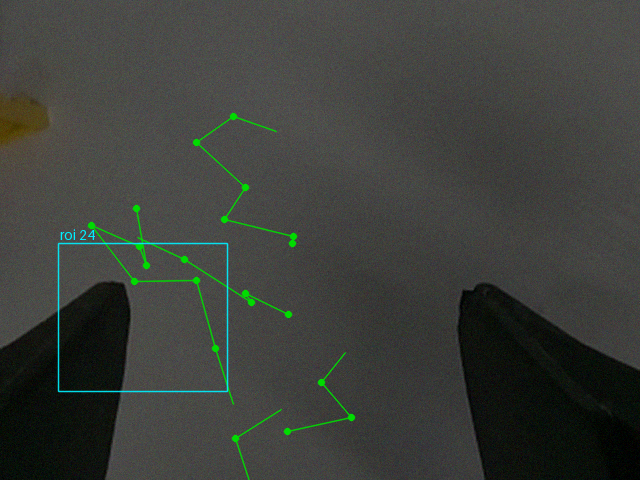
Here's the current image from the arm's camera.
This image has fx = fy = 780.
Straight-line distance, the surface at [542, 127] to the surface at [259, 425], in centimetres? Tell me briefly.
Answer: Straight line: 14.6 centimeters.
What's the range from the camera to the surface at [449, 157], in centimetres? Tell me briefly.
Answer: Roughly 26.3 centimeters.
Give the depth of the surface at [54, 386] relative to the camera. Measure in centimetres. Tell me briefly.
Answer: Somewhere near 10.5 centimeters.
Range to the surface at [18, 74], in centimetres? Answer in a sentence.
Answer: It's 34.7 centimeters away.
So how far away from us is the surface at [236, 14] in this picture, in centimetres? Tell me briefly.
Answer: 29.9 centimeters, roughly.
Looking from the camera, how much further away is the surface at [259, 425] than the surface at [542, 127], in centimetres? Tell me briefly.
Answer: Estimated 4.1 centimeters.
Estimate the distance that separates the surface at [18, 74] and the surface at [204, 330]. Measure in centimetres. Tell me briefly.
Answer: Estimated: 15.1 centimeters.
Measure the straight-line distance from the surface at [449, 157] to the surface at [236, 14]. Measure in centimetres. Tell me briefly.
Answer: 10.4 centimeters
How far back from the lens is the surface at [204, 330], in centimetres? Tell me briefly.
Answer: Roughly 30.2 centimeters.
